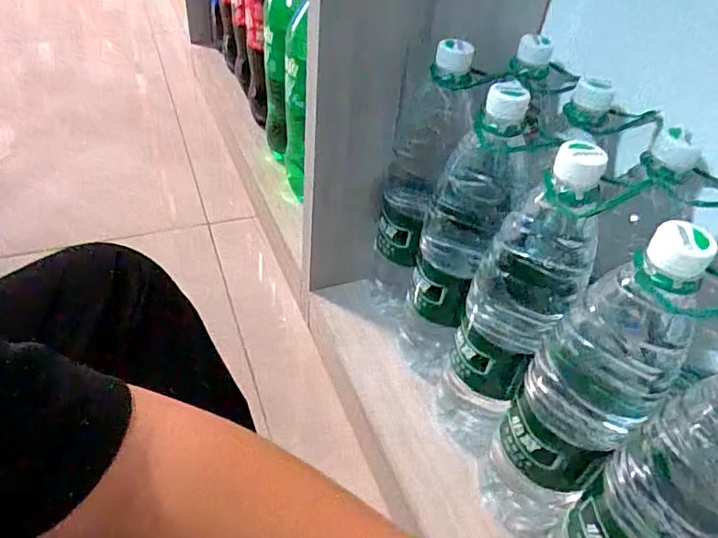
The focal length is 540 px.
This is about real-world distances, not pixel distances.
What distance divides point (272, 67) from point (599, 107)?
52.9 cm

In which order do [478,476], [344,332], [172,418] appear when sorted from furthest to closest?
[344,332] > [478,476] > [172,418]

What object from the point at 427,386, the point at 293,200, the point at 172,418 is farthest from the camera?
the point at 293,200

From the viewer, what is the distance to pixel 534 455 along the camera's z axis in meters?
0.423

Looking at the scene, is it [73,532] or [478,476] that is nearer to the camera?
[73,532]

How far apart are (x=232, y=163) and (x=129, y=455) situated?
79.4 centimetres

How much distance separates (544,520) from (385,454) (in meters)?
0.162

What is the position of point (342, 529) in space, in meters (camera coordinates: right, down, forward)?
(-0.008, 0.123, 0.255)

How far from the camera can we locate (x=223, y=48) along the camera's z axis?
117.2 cm

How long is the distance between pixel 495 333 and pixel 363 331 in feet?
0.742

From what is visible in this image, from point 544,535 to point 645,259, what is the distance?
0.965ft

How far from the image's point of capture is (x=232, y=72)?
46.36 inches

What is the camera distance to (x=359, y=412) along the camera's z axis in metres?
0.602

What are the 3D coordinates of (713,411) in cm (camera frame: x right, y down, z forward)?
(24.3, 9.8, 37.1)

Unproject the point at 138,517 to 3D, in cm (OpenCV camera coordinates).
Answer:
(-9.6, 10.8, 23.5)

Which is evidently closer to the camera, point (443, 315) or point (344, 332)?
point (443, 315)

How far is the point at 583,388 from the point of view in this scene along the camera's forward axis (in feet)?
1.376

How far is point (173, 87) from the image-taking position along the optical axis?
4.445 feet

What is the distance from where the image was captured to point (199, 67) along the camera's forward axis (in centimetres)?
129.5

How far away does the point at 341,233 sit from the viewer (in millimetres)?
676

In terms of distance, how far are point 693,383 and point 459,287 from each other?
0.680 ft

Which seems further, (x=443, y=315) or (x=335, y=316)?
(x=335, y=316)

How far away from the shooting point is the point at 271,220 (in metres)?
0.897
